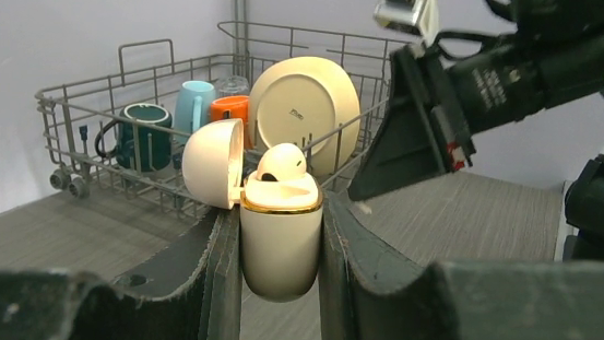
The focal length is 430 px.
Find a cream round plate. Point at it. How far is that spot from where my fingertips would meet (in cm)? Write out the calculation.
Where the fingertips would meet: pixel (280, 199), depth ≈ 14.9 cm
Cream round plate: pixel (306, 106), depth ≈ 65.9 cm
Forward = object depth - fingertip depth = 65.9 - 14.9 = 51.0 cm
Right of the fingertips ≈ 2.8 cm
Down from the fingertips ≈ -7.9 cm
Straight-line distance = √(forward² + right² + down²) = √(51.0² + 2.8² + (-7.9)²) = 51.7 cm
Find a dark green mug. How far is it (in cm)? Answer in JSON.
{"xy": [145, 137], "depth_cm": 65.4}
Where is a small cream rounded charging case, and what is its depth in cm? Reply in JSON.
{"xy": [281, 248], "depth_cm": 11.5}
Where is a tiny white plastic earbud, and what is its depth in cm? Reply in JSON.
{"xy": [281, 164], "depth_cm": 13.1}
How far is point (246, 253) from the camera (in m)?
0.12
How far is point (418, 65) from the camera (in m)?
0.31
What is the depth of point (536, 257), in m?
0.54
